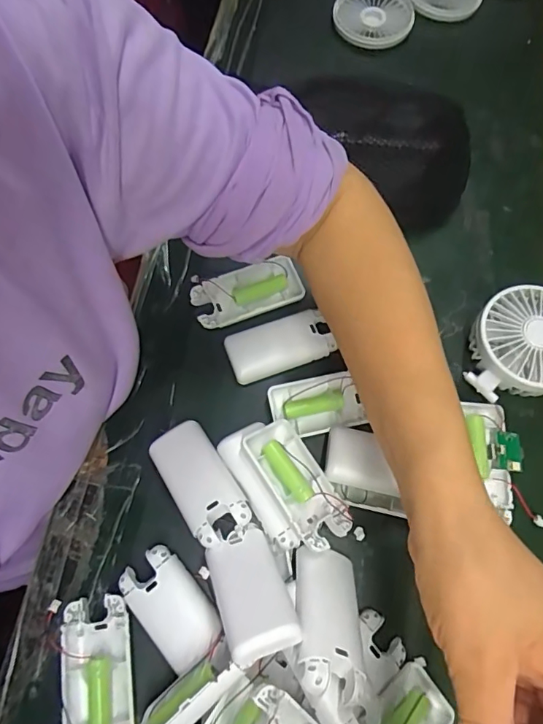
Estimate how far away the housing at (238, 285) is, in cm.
42.9
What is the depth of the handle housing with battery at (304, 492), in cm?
35.2
